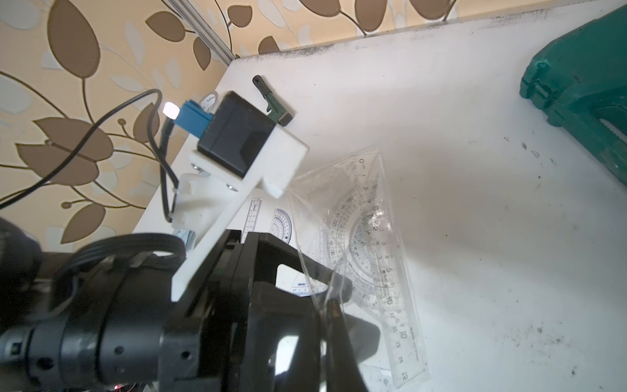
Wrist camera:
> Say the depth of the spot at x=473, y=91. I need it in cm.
31.2 cm
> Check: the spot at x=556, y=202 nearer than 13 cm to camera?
No
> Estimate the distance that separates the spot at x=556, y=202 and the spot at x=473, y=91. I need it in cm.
16.9 cm
